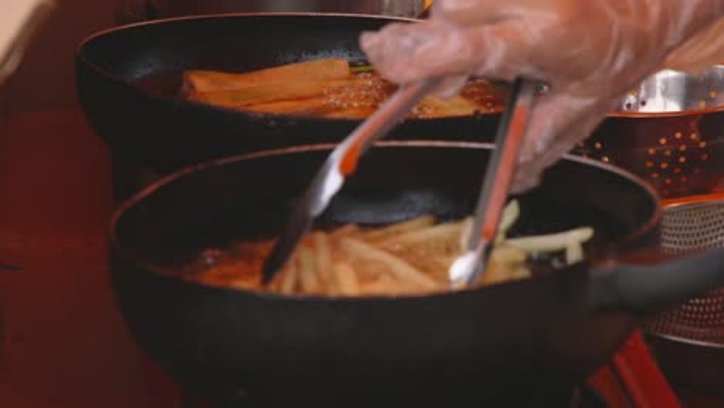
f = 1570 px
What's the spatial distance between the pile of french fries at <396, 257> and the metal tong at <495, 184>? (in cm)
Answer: Looks like 9.1 cm.
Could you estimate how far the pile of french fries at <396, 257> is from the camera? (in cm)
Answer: I'd say 78.7 cm.
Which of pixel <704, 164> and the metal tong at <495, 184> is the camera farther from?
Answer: I think pixel <704, 164>.
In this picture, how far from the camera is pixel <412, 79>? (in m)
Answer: Roughly 0.753 m.
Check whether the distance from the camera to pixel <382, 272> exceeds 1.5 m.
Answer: No.
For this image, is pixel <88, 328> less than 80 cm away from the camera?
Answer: No.
